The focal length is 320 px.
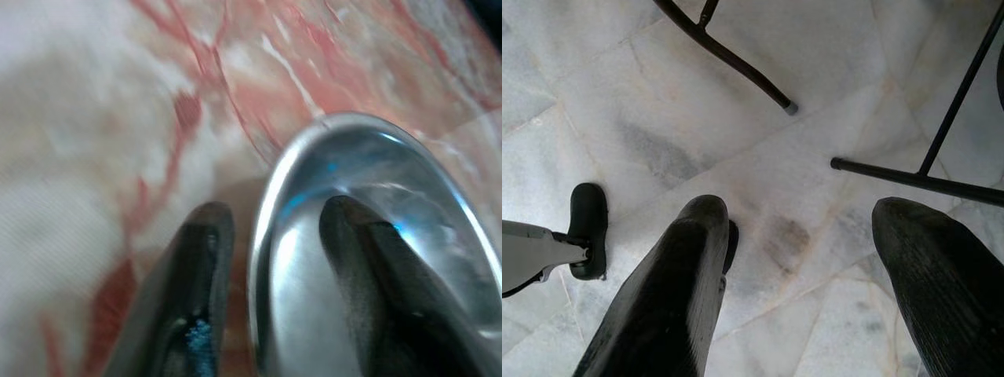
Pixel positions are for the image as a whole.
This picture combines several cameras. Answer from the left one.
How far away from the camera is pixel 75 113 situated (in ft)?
0.39

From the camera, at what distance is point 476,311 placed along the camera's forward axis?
0.583 feet

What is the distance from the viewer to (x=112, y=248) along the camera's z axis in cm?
11.0

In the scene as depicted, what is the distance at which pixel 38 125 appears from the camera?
0.11 metres

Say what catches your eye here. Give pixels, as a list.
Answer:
- bowl (407,236)

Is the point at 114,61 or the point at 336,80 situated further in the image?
the point at 336,80

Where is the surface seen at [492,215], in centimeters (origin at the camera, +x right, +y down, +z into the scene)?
(24.3, 2.7, 31.5)

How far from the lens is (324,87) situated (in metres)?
0.23

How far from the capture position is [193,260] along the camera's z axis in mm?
68

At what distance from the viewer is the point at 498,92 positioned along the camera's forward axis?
20.95 inches

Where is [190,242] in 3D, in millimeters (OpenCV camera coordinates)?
(-15, 13, 78)

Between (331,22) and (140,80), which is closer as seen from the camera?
(140,80)

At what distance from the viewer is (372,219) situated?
0.08 metres

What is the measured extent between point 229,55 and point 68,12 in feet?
0.26

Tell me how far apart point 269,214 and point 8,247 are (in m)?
0.08

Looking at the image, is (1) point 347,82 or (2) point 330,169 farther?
(1) point 347,82

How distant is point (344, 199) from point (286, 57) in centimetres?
14.8

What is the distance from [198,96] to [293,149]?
0.209ft
